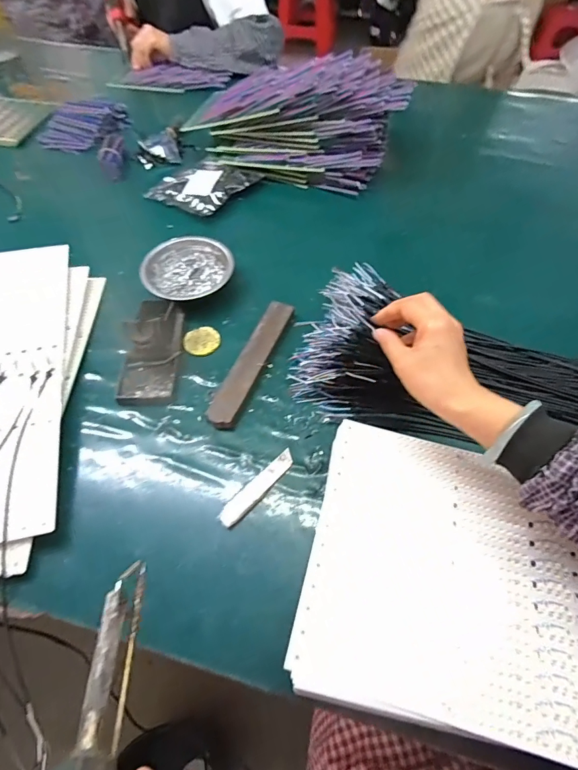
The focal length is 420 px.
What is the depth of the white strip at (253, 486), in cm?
45.5
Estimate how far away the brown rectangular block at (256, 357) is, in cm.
54.1
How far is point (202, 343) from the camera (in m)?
0.56
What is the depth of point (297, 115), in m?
0.68
